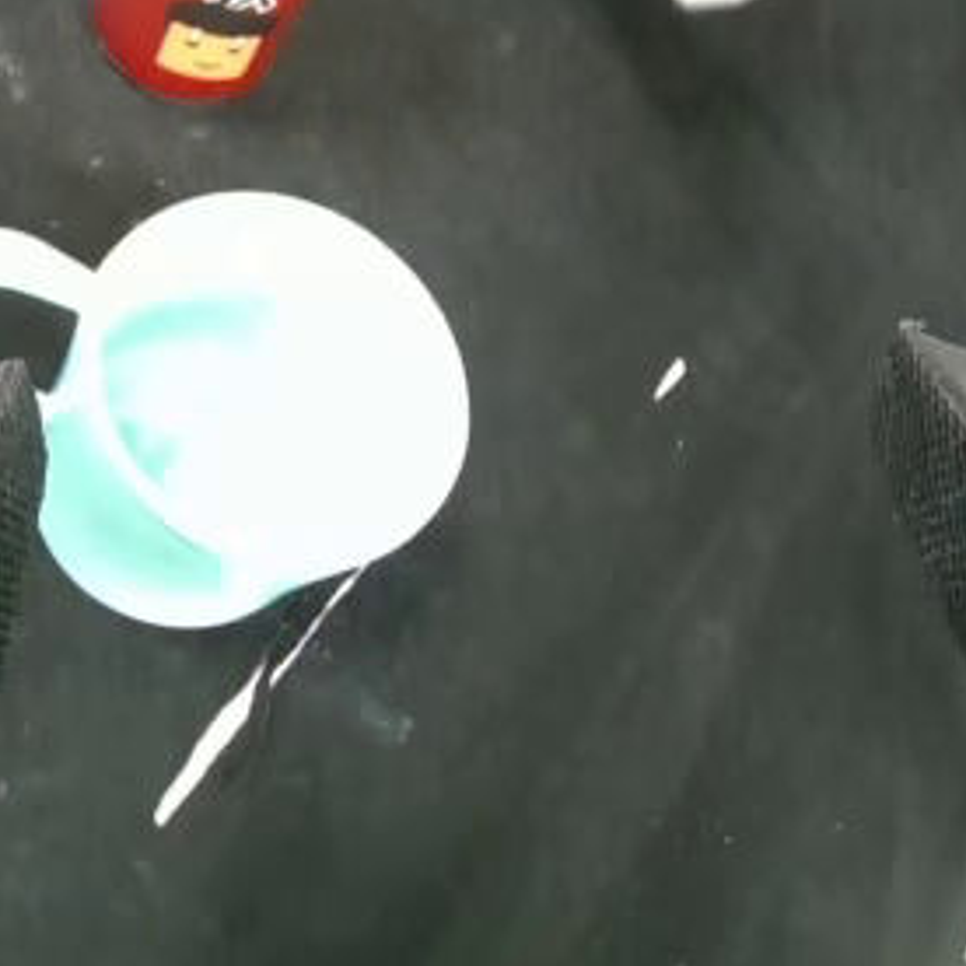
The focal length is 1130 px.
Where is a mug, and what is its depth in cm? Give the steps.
Position in the image: (250, 411)
Opposite edges: (136, 225), (292, 588)
Span in pixels = √((292 − 136)² + (588 − 225)²) = 395 px
Actual span ≈ 7.5 cm
Distance from the camera = focal length × actual span ÷ span in pixels = 1130 × 7.5 ÷ 395 = 21.5 cm
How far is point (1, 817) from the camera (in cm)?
25.7
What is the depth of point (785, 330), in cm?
42.8
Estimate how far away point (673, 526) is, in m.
0.372
